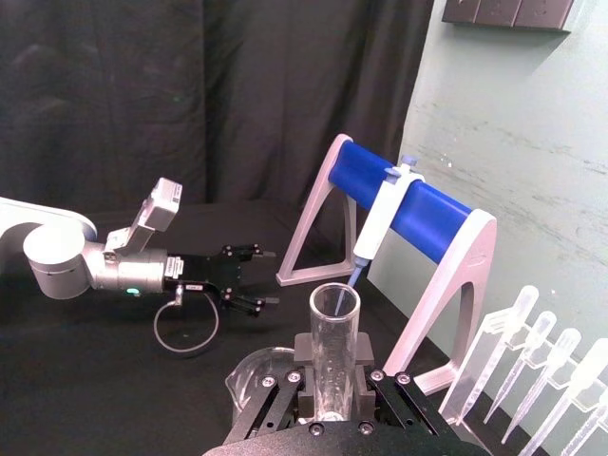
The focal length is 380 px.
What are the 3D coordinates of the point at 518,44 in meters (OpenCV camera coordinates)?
(0.408, -0.351, 0.704)

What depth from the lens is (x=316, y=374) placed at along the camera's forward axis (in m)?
0.139

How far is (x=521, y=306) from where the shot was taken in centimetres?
35.5

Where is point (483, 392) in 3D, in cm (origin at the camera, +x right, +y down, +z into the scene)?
(26.2, 23.9, 54.0)

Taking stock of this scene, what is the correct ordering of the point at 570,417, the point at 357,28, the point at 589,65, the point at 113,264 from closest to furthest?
the point at 113,264
the point at 589,65
the point at 570,417
the point at 357,28

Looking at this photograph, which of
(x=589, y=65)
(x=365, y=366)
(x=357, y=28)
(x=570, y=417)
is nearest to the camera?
(x=365, y=366)

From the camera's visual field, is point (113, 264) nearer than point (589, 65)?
Yes

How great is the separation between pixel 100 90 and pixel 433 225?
2.158 feet

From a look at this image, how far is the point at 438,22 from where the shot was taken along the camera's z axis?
84.7cm

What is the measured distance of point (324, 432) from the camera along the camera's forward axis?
0.313 feet

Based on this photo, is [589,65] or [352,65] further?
[352,65]

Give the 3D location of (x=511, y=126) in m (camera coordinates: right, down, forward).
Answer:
(0.413, -0.203, 0.737)

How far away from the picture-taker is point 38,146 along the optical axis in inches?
28.18

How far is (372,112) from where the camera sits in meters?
0.894

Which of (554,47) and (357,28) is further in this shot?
(357,28)

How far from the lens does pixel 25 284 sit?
583 millimetres

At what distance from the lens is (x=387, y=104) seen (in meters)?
0.888

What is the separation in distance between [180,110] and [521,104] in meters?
0.676

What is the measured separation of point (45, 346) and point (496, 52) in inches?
36.32

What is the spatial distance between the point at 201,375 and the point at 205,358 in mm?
29

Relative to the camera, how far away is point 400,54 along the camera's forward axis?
32.74 inches

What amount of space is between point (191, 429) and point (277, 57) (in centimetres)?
71.7

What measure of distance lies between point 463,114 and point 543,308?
43.9 cm
